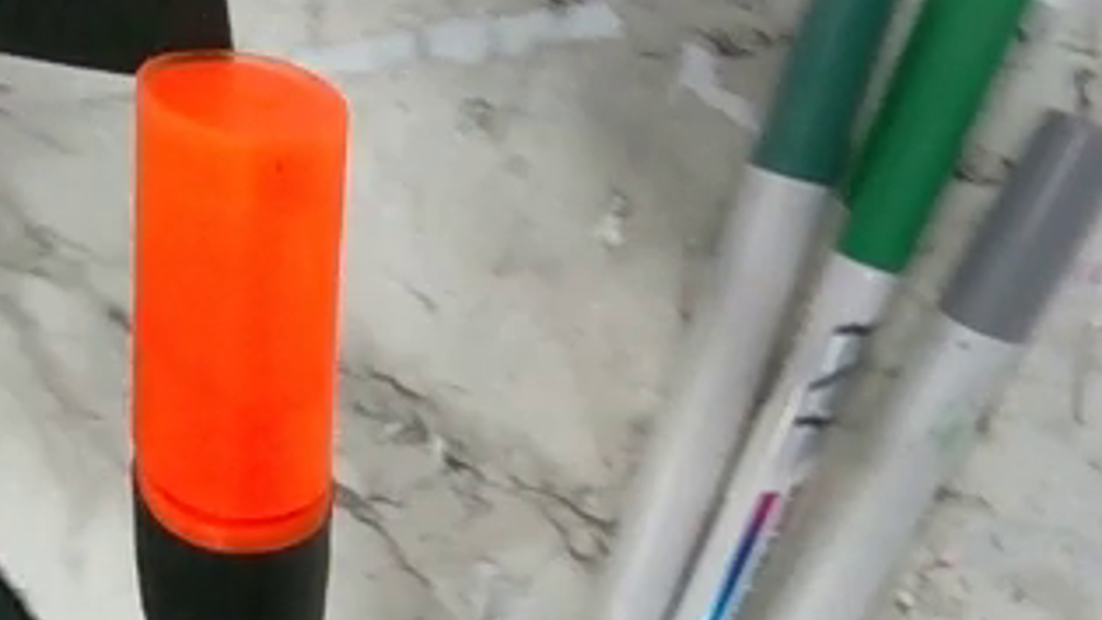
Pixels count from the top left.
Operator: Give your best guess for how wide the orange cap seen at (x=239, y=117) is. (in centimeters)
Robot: 1.5 centimetres
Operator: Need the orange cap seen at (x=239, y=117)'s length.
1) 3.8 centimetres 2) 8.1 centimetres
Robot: 1)
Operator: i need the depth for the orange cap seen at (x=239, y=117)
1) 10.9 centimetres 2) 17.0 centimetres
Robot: 1)
